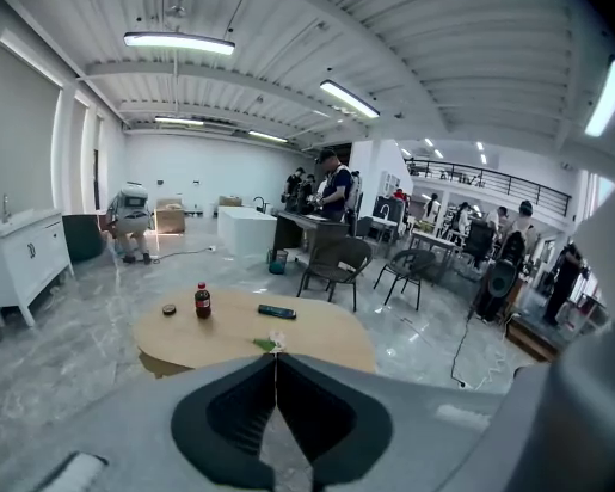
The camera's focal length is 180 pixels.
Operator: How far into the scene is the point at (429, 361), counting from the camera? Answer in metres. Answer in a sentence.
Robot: From where the picture was taken, the point at (429, 361) is about 1.20 m away.
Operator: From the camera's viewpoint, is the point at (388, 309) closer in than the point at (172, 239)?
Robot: yes
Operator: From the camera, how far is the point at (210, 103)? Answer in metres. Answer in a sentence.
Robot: Looking through the camera, the point at (210, 103) is about 3.16 m away.
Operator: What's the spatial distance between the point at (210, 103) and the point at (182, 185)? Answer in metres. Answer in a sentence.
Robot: The distance separating the point at (210, 103) and the point at (182, 185) is roughly 2.30 m.
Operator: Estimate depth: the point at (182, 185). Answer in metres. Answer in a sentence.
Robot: Looking through the camera, the point at (182, 185) is about 4.20 m away.
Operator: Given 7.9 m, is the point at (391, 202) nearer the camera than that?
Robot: yes
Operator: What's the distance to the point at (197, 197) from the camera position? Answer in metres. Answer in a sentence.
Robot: In this image, the depth of the point at (197, 197) is roughly 4.51 m.
